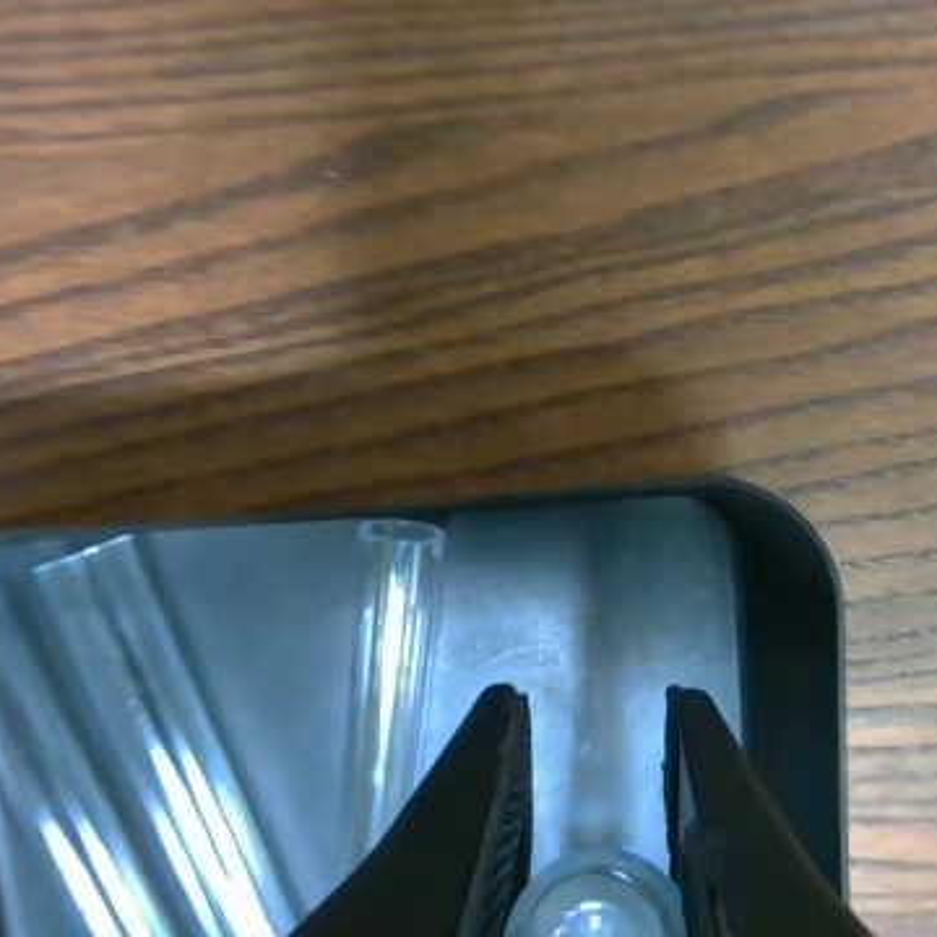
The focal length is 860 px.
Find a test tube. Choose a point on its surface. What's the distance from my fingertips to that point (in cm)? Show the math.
Where the fingertips would meet: pixel (599, 738), depth ≈ 9.9 cm
Test tube: pixel (402, 545), depth ≈ 17.5 cm
Forward = object depth - fingertip depth = 17.5 - 9.9 = 7.6 cm
Right of the fingertips ≈ -4.0 cm
Down from the fingertips ≈ -1.6 cm
Total distance = √(forward² + right² + down²) = √(7.6² + (-4.0)² + (-1.6)²) = 8.7 cm
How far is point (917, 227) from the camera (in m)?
0.171
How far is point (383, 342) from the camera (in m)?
0.172
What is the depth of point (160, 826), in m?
0.182
